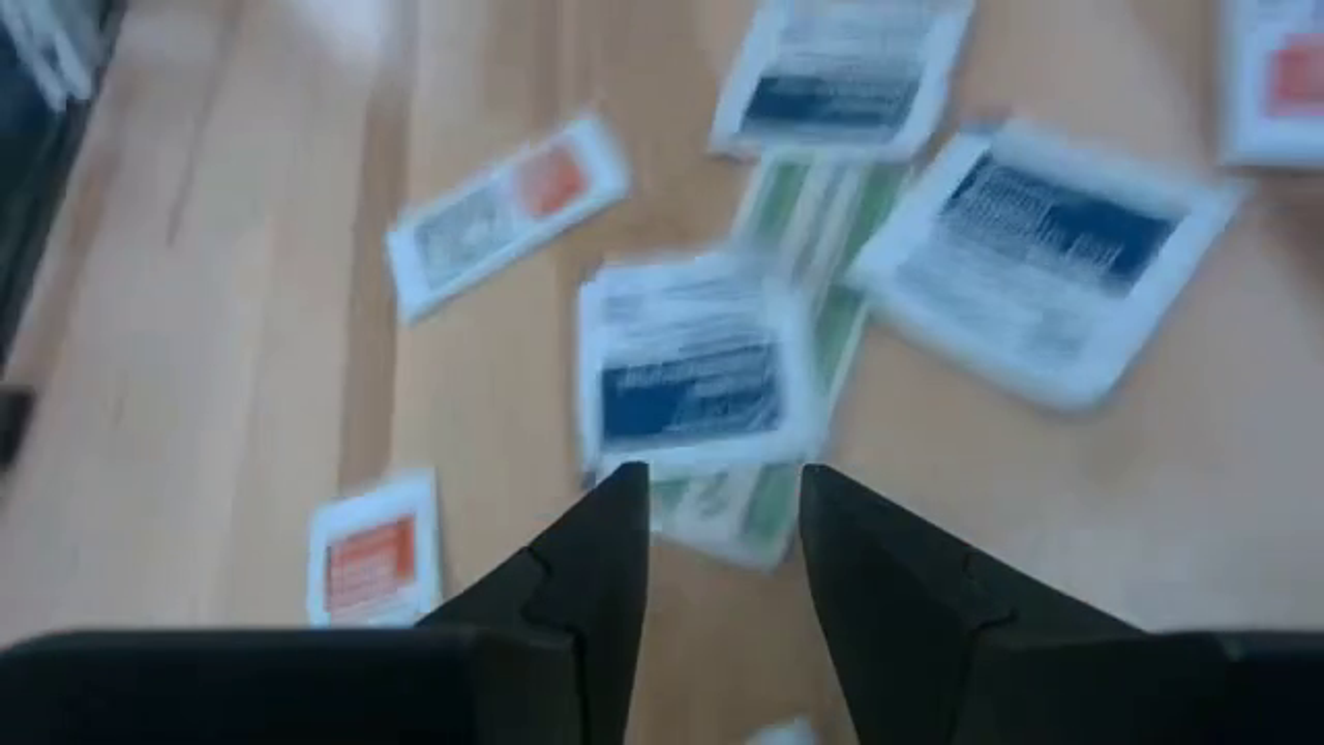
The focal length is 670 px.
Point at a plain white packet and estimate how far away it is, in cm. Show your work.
Location: (1027, 261)
Opposite edges: (934, 164), (1159, 320)
Span in the image = √((1159 − 934)² + (320 − 164)²) = 274 px
Physical span ≈ 5.1 cm
Distance = focal length × physical span ÷ span in the image = 670 × 5.1 ÷ 274 = 12.5 cm
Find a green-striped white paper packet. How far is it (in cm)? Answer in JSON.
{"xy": [816, 207], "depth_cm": 14.5}
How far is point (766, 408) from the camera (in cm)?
13.0
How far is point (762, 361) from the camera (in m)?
0.134
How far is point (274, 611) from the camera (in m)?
0.145
